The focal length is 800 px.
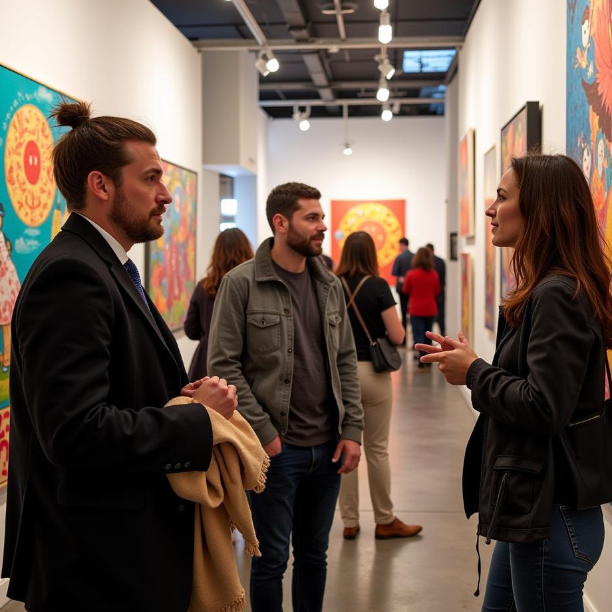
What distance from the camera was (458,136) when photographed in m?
11.7

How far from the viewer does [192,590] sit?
173cm

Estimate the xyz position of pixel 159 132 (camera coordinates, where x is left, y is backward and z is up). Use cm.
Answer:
(127, -696, 150)

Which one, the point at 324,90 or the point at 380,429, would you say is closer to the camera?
the point at 380,429

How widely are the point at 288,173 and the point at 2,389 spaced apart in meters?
13.6

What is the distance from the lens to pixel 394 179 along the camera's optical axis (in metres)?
16.7

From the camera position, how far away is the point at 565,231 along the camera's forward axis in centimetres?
195

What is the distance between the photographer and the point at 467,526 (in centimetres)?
484

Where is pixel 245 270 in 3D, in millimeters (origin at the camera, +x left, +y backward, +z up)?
(219, -2925, 130)

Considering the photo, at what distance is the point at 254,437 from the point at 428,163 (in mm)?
15353

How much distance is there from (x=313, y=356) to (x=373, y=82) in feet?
39.6

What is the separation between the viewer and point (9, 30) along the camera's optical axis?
13.0 ft

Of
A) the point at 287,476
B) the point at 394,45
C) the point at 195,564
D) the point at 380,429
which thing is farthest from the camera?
the point at 394,45

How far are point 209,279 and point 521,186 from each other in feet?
8.52

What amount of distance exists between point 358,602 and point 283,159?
1394 cm

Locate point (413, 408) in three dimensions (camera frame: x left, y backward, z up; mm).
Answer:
(-1156, -8651, -1099)

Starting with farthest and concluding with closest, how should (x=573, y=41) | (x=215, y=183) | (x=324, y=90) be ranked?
(x=324, y=90)
(x=215, y=183)
(x=573, y=41)

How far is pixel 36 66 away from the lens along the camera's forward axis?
14.2 feet

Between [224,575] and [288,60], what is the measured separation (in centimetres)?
1207

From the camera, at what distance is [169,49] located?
7.34m

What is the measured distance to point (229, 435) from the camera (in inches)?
66.6

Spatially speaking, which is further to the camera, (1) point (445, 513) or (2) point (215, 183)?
(2) point (215, 183)

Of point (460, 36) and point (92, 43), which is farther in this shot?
point (460, 36)
